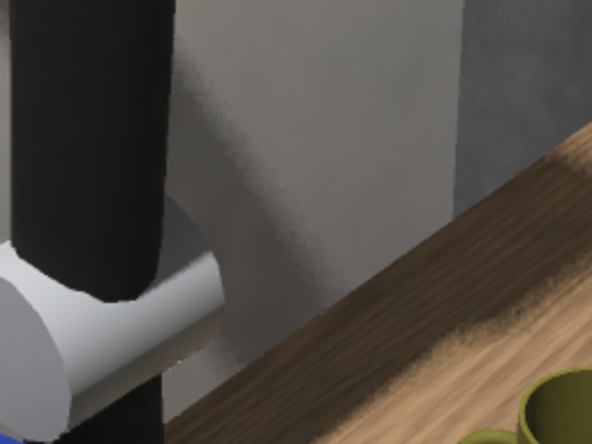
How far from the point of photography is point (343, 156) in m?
1.64

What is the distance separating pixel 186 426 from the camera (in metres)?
1.10

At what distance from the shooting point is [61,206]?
81.9 cm

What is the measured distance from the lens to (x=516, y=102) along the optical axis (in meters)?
1.91

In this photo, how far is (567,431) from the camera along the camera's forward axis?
995mm
